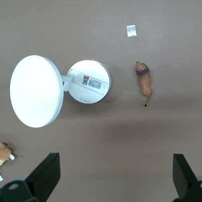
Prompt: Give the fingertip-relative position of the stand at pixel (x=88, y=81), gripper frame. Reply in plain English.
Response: You'd move 10.0 cm left, 4.0 cm up and 36.1 cm forward.

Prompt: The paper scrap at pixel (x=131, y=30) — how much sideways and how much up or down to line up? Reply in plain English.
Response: About 1.6 cm right and 17.7 cm up.

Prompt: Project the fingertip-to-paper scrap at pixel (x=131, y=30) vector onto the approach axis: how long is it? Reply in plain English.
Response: About 37.6 cm.

